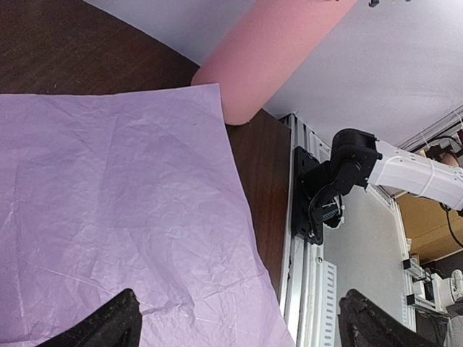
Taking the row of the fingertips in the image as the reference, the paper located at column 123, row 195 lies above it.
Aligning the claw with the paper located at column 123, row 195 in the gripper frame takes 12.2 centimeters to the left and 2.4 centimeters down.
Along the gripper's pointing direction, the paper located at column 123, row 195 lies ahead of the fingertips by 14.3 centimeters.
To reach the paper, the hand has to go left.
